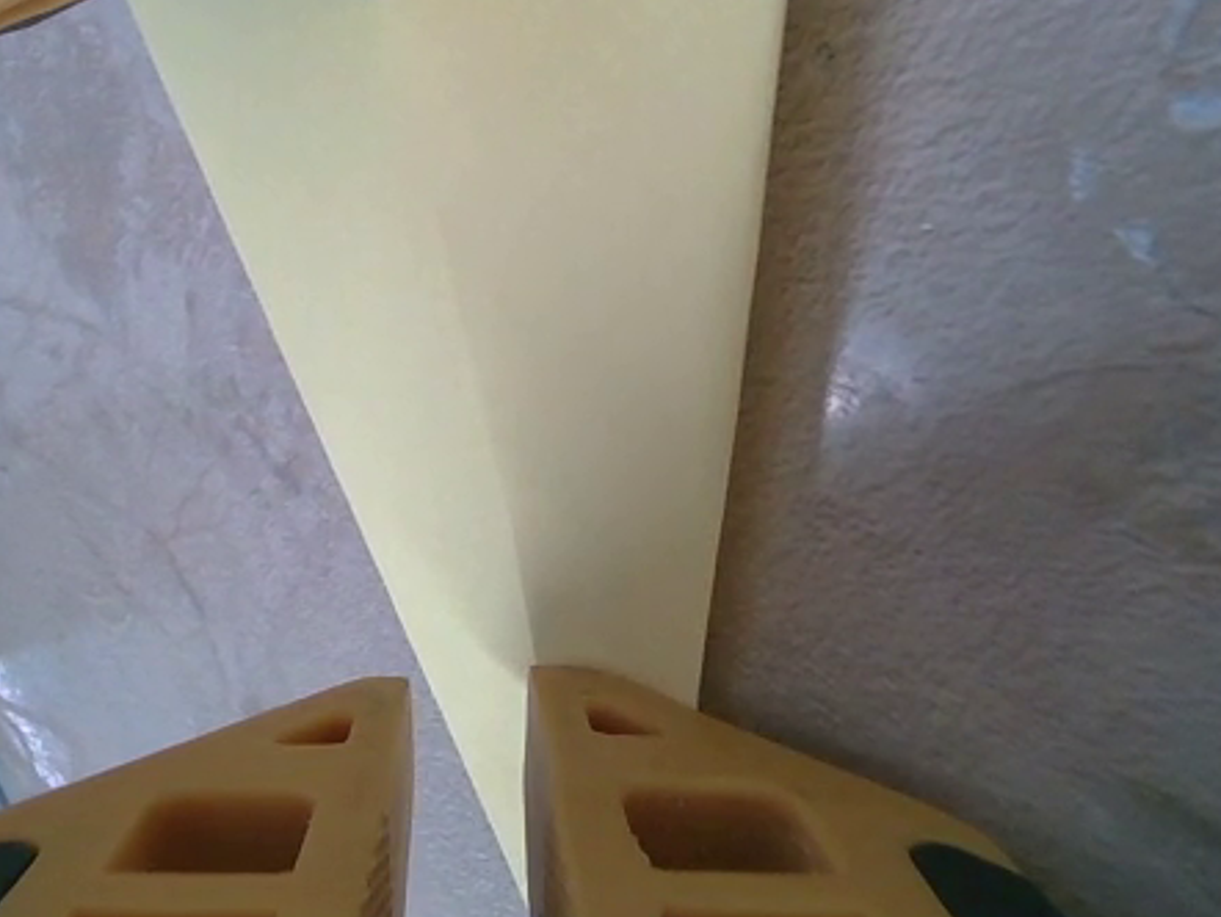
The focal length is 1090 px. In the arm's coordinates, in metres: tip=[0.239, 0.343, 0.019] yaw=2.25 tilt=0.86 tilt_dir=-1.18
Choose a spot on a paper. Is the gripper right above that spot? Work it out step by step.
Paper: pixel (468, 78)
Going straight down, the gripper lands at: (548, 680)
Error right in the picture ≈ -0.008 m
Error up in the picture ≈ 0.054 m
Picture right, in the arm's axes = (cos(yaw), sin(yaw)) = (cos(2.25), sin(2.25)) = (-0.628, 0.778)
Picture up, in the arm's axes = (-sin(yaw), cos(yaw)) = (-0.778, -0.628)
Move = error right * picture right + error up * picture up = -0.008 * (-0.628, 0.778) + 0.054 * (-0.778, -0.628) = (-0.037, -0.040) m
Goal = tip + move = (0.239, 0.343) + (-0.037, -0.040) = (0.202, 0.303) m
Distance to move = sqrt((-0.037)^2 + (-0.040)^2) = 0.054 m
Lined up (within 0.02 m)? 0.054 >= 0.02, so no
